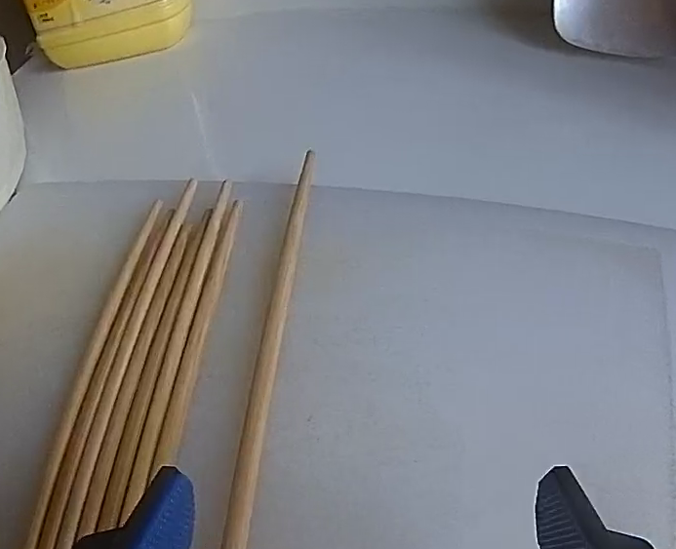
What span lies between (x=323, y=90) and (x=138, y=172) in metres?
0.12

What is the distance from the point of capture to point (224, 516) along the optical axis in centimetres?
16.5

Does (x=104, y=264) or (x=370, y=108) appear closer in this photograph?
(x=104, y=264)

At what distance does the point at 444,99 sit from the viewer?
0.32m

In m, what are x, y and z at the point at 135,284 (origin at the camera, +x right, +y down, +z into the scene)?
(-0.082, 0.003, 0.235)

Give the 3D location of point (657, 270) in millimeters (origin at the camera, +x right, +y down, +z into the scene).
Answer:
(123, -4, 208)

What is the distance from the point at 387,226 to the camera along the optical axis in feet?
0.80

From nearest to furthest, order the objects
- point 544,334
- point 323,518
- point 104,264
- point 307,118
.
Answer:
point 323,518 → point 544,334 → point 104,264 → point 307,118

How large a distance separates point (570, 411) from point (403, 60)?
0.855ft

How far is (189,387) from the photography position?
0.646 ft

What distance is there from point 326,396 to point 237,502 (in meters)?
0.04

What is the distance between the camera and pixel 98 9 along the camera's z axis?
1.335ft

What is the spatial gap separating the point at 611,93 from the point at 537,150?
0.278ft

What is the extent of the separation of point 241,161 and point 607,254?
18.2 cm

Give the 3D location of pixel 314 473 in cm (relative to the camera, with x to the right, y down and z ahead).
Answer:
(-0.7, 5.9, 17.1)

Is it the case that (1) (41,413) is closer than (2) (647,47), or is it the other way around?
(1) (41,413)

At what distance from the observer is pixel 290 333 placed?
21.0 centimetres

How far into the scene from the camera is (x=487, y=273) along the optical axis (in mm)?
218

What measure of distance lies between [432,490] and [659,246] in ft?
0.45

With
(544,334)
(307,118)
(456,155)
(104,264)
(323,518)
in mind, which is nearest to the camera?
(323,518)

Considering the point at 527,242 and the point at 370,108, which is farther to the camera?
the point at 370,108

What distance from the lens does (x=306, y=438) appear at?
18.0 cm

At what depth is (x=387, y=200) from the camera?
0.836 feet
